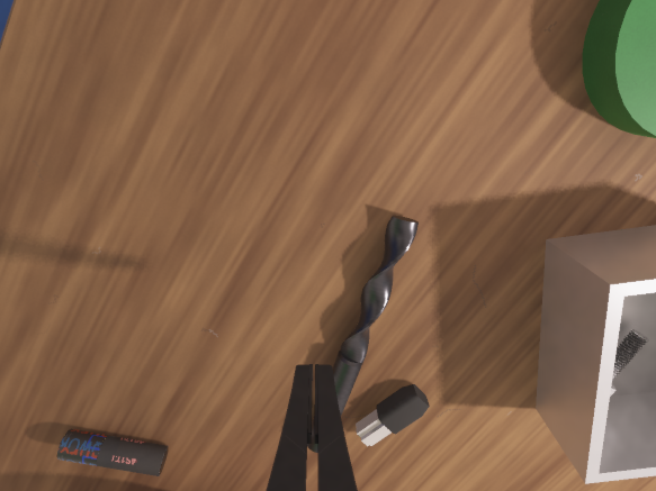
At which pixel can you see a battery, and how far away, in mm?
(113, 452), 209 mm

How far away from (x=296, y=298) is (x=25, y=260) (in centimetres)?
12.0

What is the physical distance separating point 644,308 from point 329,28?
188mm

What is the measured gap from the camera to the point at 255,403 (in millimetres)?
215

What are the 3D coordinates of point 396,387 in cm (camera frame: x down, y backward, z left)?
(7.2, -21.3, -3.5)

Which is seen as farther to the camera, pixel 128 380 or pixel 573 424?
pixel 128 380

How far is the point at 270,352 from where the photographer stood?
20.3cm

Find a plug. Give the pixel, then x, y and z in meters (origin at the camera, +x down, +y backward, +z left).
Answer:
(393, 415), at (0.083, -0.205, -0.032)

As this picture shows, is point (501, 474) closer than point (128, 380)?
No

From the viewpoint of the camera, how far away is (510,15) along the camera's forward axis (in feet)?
0.49

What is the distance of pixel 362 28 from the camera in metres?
0.15

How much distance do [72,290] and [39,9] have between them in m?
0.11

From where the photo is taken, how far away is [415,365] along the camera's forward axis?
0.21 meters

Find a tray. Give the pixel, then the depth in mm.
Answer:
[589,351], 163 mm

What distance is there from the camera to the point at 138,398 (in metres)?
0.21

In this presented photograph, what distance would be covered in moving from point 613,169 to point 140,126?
0.19m

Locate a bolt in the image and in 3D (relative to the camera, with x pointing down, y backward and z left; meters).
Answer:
(627, 352), at (0.049, -0.193, -0.138)

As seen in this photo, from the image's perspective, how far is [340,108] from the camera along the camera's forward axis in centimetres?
16.1

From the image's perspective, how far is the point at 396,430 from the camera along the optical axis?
208 mm

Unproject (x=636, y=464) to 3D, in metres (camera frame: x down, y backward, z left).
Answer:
(0.094, -0.180, -0.131)
